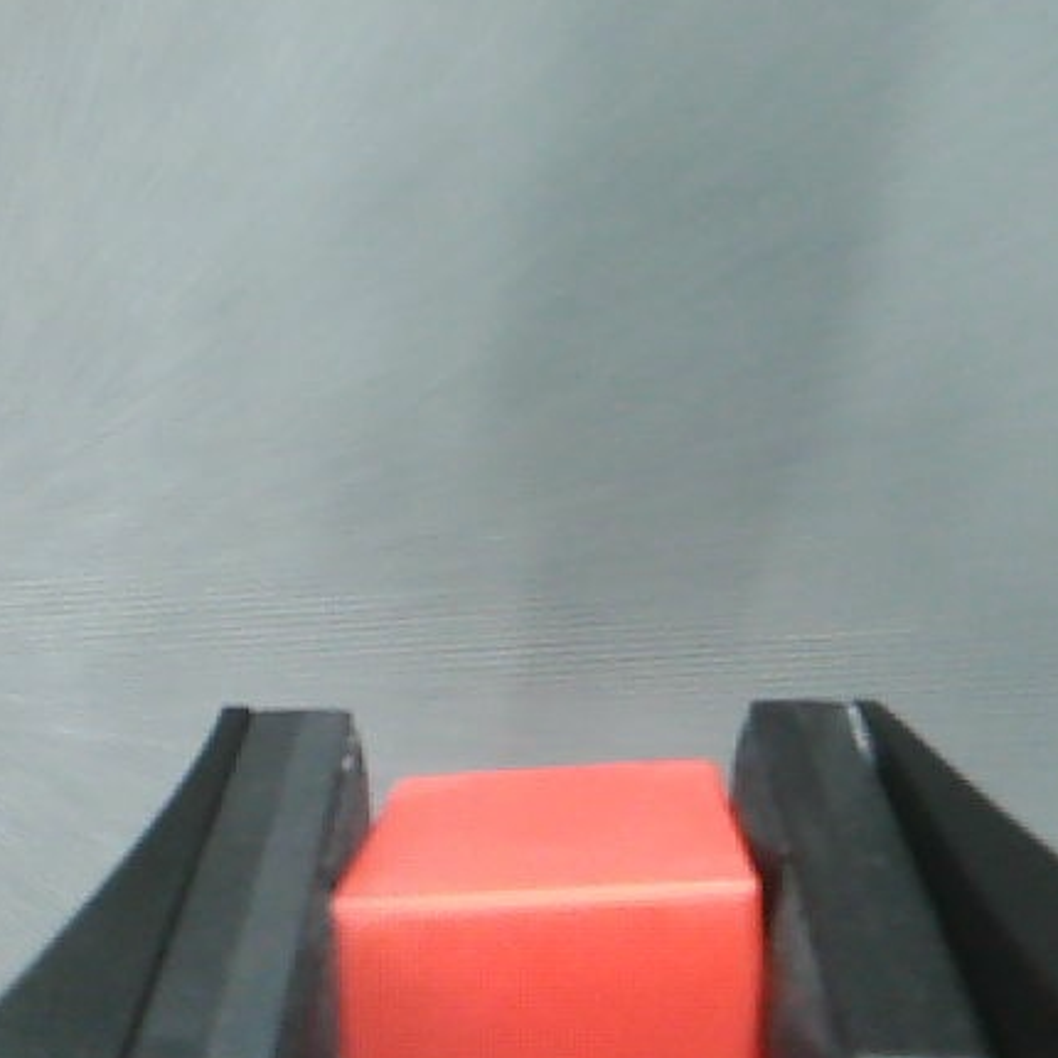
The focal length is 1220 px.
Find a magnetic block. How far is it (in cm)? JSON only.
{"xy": [549, 926], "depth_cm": 8.9}
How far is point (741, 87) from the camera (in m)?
0.22
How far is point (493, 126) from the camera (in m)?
0.22
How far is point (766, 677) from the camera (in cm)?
21.2
